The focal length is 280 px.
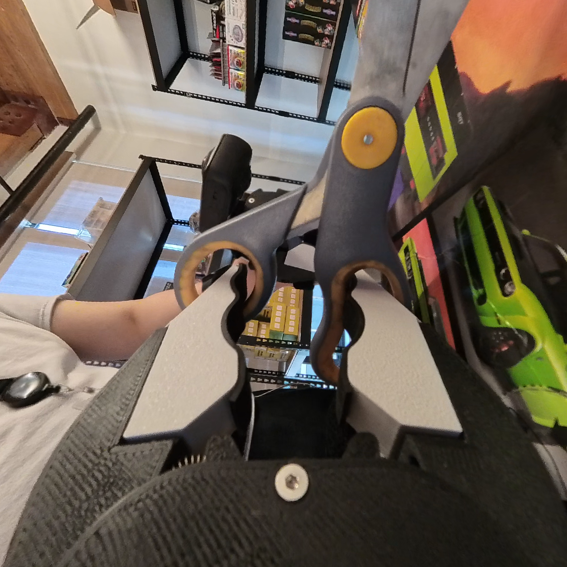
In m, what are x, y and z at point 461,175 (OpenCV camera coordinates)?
(0.061, -0.036, 0.092)

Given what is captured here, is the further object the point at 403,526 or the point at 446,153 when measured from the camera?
the point at 446,153

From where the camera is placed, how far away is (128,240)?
71.70 inches

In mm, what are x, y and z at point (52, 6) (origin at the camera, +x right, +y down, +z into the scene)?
(-1672, -2025, 2184)

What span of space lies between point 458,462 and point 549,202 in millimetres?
61

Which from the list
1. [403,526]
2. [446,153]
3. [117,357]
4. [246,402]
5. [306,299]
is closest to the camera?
[403,526]

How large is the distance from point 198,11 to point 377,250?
2872 mm

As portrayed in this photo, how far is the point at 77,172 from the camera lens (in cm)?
260.0

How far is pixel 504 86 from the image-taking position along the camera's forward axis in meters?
0.079

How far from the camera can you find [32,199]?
2.288m

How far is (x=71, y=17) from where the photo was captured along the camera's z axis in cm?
223.2

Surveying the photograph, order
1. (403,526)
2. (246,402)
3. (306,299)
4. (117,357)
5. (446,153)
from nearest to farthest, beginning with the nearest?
(403,526), (246,402), (446,153), (117,357), (306,299)

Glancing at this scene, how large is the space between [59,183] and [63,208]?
29.8 cm

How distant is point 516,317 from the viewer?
0.067 m

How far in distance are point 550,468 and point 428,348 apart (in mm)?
35

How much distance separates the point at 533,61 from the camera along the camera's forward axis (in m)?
0.070

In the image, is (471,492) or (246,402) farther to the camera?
(246,402)

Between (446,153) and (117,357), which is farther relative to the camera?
(117,357)

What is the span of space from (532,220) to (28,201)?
9.943 ft

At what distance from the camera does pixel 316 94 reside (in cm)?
246.8

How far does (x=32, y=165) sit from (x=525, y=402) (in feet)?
11.693

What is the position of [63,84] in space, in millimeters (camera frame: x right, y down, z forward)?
(-1930, -1751, 2623)

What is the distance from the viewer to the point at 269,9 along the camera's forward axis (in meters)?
2.038
